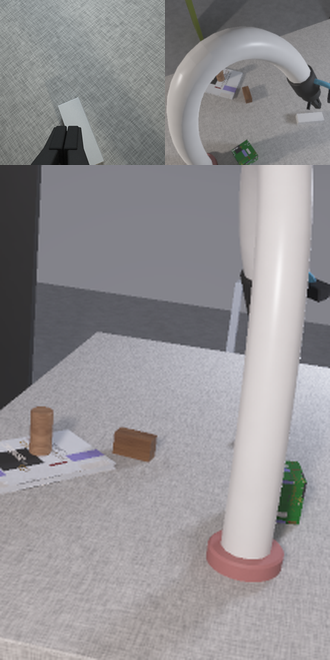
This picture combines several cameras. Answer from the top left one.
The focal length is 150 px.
### From where this photo was taken, how far away is the block near 79,118 (millimeters)? Answer in JSON.
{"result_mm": 216}

### Need the farther of point 19,45 and point 89,103 from the camera. Answer in JSON.
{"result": "point 19,45"}

### Please tell me the depth of point 75,6 as seen from the camera. Give it in millimeters. Answer in JSON.
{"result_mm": 292}

